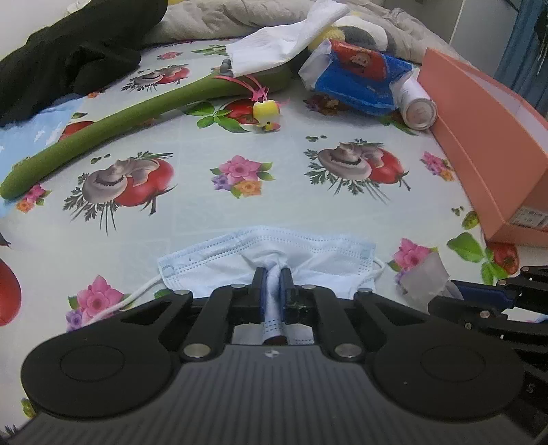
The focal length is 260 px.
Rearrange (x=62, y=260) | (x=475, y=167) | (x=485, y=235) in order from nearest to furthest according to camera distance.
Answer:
(x=62, y=260)
(x=485, y=235)
(x=475, y=167)

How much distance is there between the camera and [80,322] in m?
0.132

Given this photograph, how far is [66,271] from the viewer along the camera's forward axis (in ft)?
0.505

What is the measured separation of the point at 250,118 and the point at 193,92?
0.085 m

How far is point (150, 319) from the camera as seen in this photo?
7.7cm

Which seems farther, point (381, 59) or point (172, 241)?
point (381, 59)

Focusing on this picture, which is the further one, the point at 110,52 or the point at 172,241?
the point at 110,52

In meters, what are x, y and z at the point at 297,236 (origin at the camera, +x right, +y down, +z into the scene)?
(0.017, 0.014, 0.179)

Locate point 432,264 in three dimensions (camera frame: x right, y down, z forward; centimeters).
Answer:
(11.4, 3.5, 15.6)

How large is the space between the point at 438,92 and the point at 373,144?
179 millimetres

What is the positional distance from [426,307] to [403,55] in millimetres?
718

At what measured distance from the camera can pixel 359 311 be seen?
0.284 ft

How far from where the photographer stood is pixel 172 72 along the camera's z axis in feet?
1.227

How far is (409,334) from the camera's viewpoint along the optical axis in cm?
6.0

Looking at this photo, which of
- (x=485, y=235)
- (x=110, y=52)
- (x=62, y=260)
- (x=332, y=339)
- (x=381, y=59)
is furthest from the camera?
(x=110, y=52)

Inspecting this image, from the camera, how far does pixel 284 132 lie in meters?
0.285

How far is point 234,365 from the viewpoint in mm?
53

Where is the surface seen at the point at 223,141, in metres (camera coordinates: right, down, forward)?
(-0.054, -0.081, 0.268)

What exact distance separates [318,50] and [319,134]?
0.107m

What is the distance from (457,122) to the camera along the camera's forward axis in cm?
27.1

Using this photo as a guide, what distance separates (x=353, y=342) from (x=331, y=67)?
30.3 centimetres

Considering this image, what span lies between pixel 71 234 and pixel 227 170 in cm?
16.1
